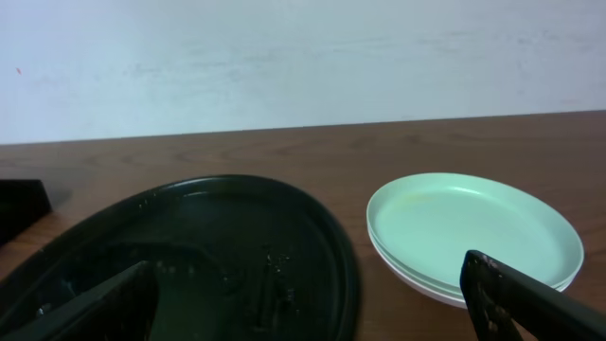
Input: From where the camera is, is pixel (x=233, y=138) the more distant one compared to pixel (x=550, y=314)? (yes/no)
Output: yes
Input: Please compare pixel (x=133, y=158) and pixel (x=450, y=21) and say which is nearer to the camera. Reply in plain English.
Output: Pixel (x=450, y=21) is the nearer one.
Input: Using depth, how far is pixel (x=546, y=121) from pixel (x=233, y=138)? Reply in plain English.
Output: That's roughly 572 mm.
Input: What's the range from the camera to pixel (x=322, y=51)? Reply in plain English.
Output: Looks like 539 mm.
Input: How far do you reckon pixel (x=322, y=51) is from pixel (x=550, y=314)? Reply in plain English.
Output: ~532 mm
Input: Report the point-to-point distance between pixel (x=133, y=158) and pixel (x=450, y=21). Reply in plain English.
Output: Straight line: 613 mm.
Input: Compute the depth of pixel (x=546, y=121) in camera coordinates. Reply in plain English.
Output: Roughly 533 mm from the viewpoint.
